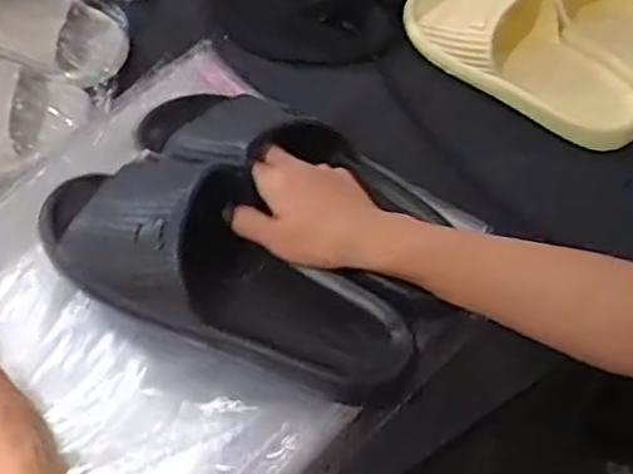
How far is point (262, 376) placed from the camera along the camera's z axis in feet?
1.567

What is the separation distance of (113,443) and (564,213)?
430 millimetres

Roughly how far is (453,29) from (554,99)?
114 mm

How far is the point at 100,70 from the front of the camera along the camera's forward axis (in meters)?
0.681

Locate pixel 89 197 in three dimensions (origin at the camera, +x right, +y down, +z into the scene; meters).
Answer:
(-0.161, -0.028, 0.548)

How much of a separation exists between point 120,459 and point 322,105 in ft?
1.135

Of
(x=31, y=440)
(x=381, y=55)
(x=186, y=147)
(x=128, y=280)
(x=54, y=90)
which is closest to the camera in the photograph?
(x=31, y=440)

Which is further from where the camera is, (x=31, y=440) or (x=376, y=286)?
(x=376, y=286)

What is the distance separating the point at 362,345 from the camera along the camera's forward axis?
48.8 centimetres

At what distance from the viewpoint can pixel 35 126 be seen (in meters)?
0.620

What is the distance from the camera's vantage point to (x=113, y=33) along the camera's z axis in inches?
28.22

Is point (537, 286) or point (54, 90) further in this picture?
point (54, 90)

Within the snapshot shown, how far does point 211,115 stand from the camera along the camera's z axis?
1.970 ft

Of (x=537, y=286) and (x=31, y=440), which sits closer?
(x=31, y=440)

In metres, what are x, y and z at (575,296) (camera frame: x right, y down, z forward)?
(0.169, 0.039, 0.498)

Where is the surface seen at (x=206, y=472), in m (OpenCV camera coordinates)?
(-0.064, 0.137, 0.451)

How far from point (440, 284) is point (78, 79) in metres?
0.382

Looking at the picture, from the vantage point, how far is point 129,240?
0.493 metres

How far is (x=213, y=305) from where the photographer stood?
1.605 ft

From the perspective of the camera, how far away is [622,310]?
1.610 feet

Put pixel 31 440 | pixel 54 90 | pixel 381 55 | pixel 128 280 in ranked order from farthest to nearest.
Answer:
pixel 381 55 → pixel 54 90 → pixel 128 280 → pixel 31 440

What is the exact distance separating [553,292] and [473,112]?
0.249 meters

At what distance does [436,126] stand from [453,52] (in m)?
0.080
